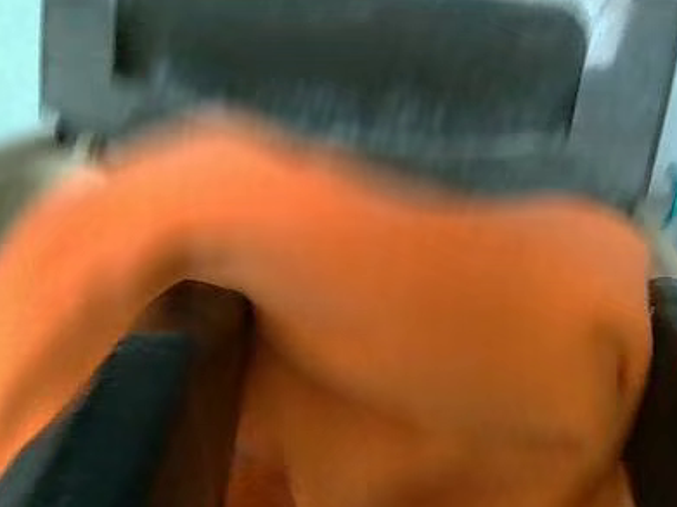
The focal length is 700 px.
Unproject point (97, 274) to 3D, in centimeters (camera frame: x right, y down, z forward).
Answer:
(-3.0, 0.3, 9.0)

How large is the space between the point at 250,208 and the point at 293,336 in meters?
0.02

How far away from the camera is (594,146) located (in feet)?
1.28

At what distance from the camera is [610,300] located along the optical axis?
7.6 cm

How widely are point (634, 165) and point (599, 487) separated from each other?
34.1cm

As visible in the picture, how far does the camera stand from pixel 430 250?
7.5cm

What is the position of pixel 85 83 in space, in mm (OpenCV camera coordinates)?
(-157, -106, 444)

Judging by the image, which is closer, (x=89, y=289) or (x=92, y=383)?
(x=92, y=383)

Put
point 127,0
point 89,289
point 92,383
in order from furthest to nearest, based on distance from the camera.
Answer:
point 127,0 → point 89,289 → point 92,383

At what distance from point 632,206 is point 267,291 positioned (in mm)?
357

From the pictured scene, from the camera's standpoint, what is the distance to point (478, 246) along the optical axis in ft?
0.25

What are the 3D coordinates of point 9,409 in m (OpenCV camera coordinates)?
(-0.044, 0.021, 0.096)

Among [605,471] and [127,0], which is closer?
[605,471]

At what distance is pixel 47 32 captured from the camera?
0.44 metres

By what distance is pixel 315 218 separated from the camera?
0.08 m

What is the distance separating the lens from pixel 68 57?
441 millimetres

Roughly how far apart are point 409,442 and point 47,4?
433mm

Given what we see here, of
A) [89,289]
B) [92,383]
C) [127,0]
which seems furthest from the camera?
[127,0]

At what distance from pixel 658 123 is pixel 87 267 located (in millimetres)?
367

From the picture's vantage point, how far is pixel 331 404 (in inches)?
3.29

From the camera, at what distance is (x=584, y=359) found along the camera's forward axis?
75 mm

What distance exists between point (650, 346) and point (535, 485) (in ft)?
0.07

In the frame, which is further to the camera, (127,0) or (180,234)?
(127,0)
